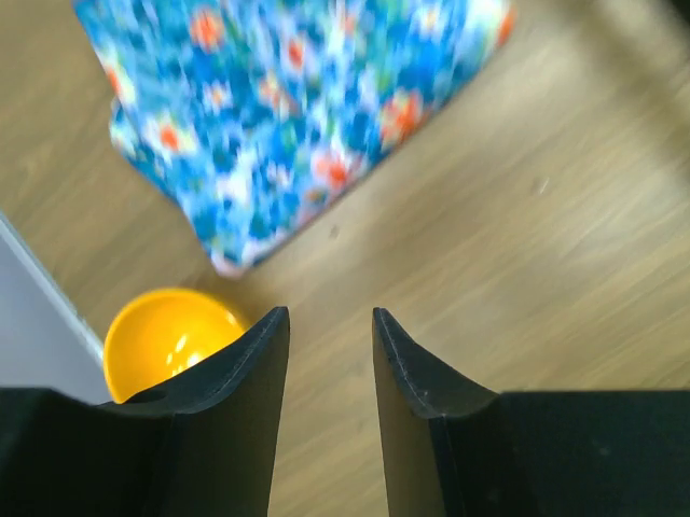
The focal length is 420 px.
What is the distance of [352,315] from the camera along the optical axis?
1.088 ft

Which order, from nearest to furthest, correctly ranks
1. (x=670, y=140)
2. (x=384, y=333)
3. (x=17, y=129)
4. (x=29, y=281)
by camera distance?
(x=384, y=333) → (x=670, y=140) → (x=17, y=129) → (x=29, y=281)

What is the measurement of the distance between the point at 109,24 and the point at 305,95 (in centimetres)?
14.6

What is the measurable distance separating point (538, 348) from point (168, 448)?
32.2 cm

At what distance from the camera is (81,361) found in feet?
1.21

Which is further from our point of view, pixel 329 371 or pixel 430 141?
pixel 329 371

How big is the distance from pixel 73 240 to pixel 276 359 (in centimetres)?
30.8

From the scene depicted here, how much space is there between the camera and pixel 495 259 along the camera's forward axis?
31.5 cm

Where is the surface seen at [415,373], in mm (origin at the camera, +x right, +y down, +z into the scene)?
(14, 23, 87)

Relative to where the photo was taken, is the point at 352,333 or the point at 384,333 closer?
the point at 384,333

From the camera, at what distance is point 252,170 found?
0.28 m

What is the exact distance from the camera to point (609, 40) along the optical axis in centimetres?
28.6

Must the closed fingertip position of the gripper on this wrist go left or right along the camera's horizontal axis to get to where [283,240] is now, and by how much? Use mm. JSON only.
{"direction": "left", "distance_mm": 40}

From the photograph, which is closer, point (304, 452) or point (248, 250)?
point (248, 250)

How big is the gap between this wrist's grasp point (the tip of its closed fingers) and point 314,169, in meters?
0.15

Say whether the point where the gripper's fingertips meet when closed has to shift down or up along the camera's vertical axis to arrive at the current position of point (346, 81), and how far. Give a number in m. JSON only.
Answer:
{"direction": "up", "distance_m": 0.131}

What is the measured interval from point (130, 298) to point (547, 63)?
1.198 ft

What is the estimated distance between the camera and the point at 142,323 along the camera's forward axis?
0.995ft

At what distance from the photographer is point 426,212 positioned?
1.033 feet

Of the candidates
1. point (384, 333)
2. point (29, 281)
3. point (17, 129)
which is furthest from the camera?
point (29, 281)

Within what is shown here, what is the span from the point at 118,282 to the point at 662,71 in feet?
1.43

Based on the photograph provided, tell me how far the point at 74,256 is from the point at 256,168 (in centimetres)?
18.5

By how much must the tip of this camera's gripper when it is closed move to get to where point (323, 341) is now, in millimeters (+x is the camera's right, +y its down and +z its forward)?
(-13, 44, 188)

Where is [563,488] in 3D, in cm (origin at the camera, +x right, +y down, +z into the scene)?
(1.5, 1.6, 2.9)

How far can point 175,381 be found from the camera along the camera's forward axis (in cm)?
8.4

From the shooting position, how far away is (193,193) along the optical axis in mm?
291

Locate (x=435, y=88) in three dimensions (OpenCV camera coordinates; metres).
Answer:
(0.054, -0.109, 0.261)
